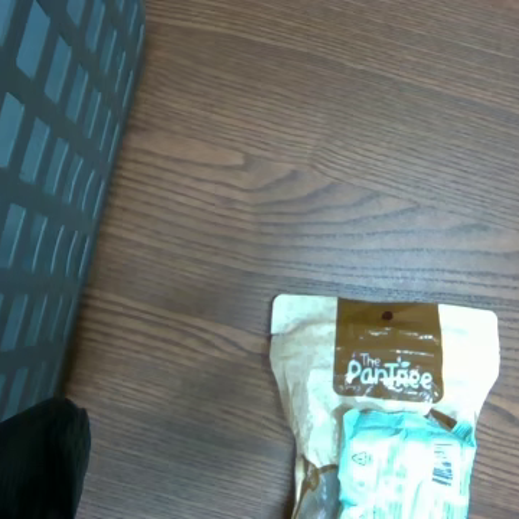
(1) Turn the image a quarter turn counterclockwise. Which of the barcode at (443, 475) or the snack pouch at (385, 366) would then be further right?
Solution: the barcode
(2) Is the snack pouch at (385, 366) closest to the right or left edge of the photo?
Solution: right
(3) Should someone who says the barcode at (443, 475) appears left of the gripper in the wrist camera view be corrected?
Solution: yes
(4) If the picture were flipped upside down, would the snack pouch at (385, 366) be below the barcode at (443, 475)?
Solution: yes
